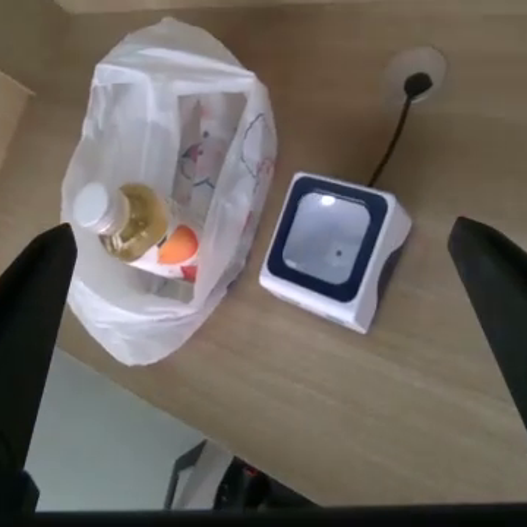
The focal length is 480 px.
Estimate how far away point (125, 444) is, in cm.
137.0
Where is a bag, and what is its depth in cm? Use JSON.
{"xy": [180, 132], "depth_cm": 55.2}
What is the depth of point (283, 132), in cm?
51.1
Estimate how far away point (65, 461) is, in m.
1.463
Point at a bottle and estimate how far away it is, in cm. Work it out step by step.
Position in the image: (138, 221)
Edge pixels: (78, 195), (196, 254)
Apparent span = √((196 - 78)² + (254 - 195)²) = 132 px
Real span ≈ 11.8 cm
Distance = focal length × real span / apparent span = 480 × 11.8 / 132 = 42.9 cm
